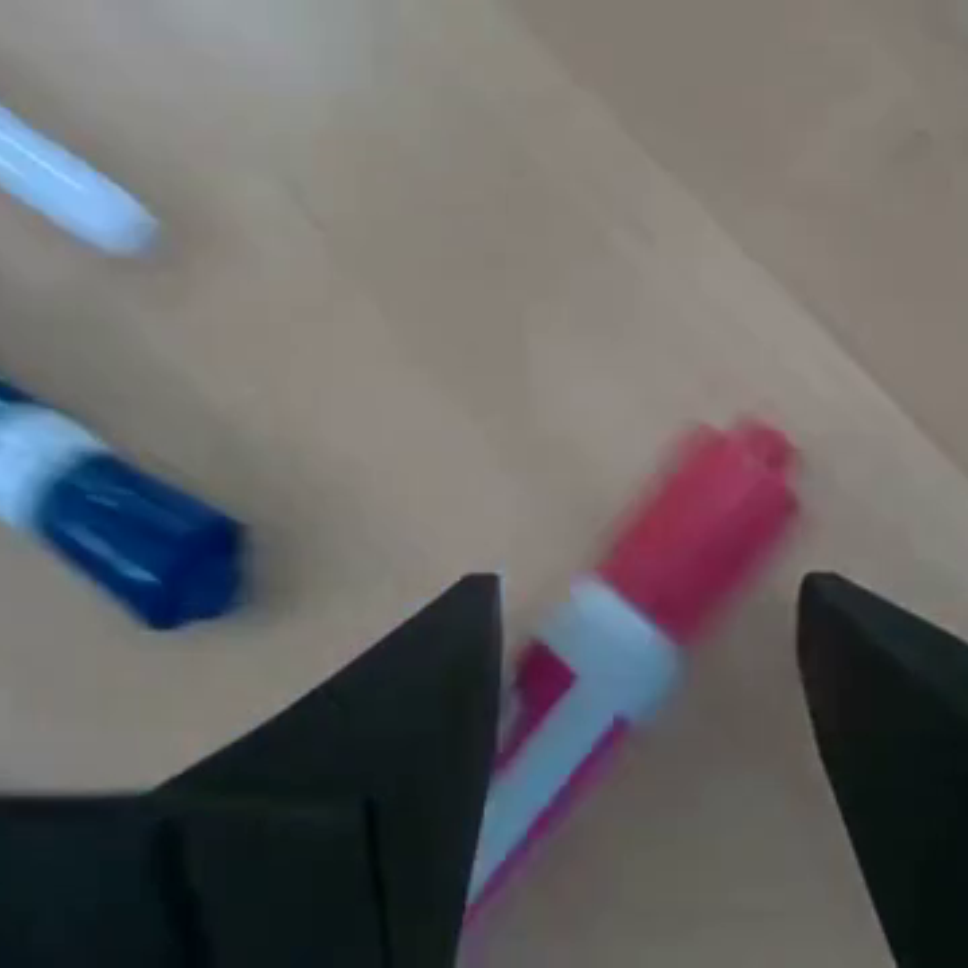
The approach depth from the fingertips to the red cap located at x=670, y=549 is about 1 centimetre.
